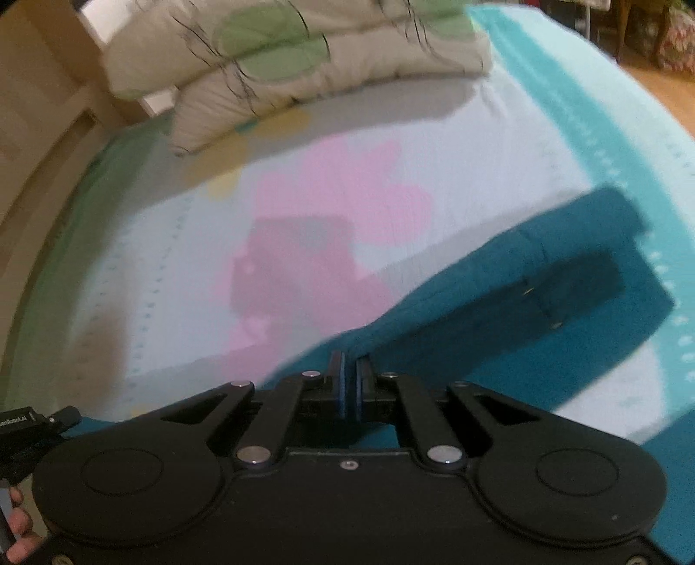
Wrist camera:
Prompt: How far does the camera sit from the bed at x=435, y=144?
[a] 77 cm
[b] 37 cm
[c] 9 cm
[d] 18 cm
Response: b

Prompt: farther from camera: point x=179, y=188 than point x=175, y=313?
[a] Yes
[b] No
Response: a

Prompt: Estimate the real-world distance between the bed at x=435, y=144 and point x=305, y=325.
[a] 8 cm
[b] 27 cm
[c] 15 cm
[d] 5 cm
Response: b

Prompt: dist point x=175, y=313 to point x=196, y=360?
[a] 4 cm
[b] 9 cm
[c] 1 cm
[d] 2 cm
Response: b

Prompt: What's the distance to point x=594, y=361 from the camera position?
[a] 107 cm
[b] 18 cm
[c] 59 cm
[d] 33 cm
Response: b

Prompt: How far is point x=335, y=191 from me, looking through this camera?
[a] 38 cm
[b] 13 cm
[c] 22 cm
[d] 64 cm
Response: a

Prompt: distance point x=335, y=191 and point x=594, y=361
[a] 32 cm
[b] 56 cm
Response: a

